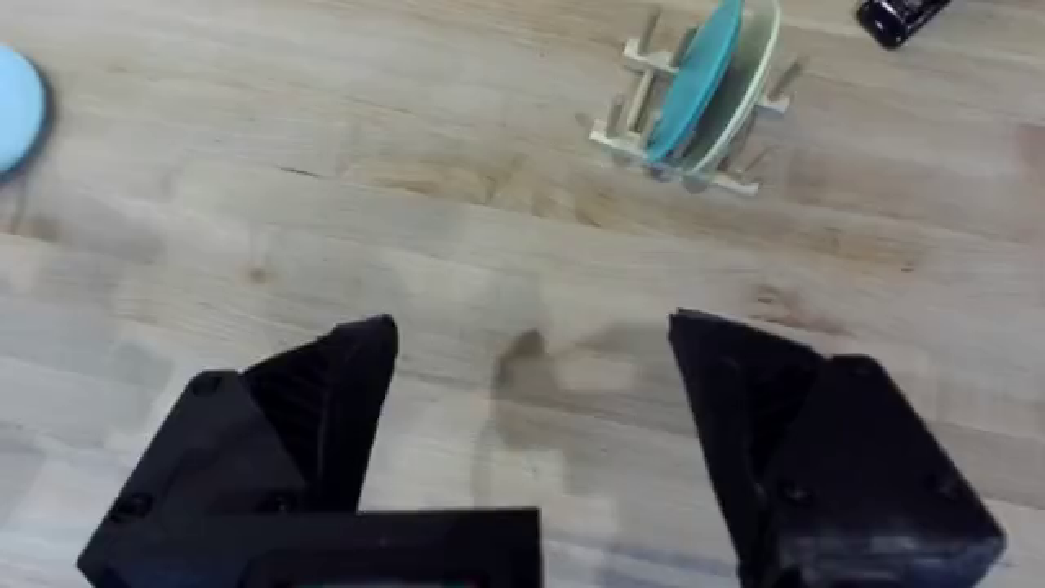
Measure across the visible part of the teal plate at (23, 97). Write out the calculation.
True size ≈ 8.4 cm
Edges: (22, 57), (22, 160)
Size in pixels = 160 - 57 = 103 px
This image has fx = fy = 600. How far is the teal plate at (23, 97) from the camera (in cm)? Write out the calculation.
Distance = focal length × true size / size in pixels = 600 × 8.4 / 103 = 48.9 cm
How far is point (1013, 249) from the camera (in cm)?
43.0
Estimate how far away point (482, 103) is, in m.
0.460
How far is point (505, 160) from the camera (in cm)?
45.3
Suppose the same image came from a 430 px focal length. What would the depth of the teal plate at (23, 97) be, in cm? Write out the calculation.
Distance = focal length × true size / size in pixels = 430 × 8.4 / 103 = 35.1 cm
